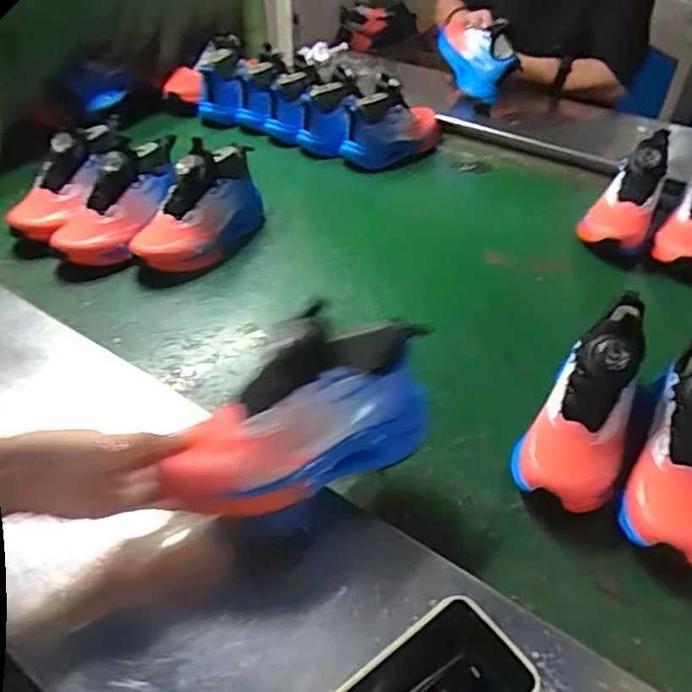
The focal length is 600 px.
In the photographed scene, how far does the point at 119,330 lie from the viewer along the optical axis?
27.63 inches

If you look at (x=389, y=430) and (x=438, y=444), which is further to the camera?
(x=438, y=444)

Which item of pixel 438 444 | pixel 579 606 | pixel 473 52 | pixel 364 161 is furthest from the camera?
pixel 473 52

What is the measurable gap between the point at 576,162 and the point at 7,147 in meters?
0.93

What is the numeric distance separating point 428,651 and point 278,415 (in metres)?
0.19

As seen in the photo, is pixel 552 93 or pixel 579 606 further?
pixel 552 93

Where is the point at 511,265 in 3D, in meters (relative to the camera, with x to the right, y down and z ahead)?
(0.226, -0.110, 0.823)

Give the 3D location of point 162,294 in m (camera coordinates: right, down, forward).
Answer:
(-0.230, -0.064, 0.752)

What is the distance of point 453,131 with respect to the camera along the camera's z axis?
3.615 feet

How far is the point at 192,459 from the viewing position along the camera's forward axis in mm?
429

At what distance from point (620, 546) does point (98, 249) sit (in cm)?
67.5

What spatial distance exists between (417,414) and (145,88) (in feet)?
2.99

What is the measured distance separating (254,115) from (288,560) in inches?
32.25

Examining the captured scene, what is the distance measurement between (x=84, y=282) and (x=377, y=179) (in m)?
0.50

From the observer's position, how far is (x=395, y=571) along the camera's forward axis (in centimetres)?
46.0

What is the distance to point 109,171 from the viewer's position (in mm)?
771

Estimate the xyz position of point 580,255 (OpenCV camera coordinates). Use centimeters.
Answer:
(33.0, -12.7, 84.5)

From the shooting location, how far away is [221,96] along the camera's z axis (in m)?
1.09

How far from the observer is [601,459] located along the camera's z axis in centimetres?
53.1

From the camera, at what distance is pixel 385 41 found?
204.7cm

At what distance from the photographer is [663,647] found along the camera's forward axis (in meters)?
0.46

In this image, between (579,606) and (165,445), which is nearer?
(165,445)

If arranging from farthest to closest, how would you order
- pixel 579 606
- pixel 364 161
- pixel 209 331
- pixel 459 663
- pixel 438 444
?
pixel 364 161
pixel 209 331
pixel 438 444
pixel 579 606
pixel 459 663
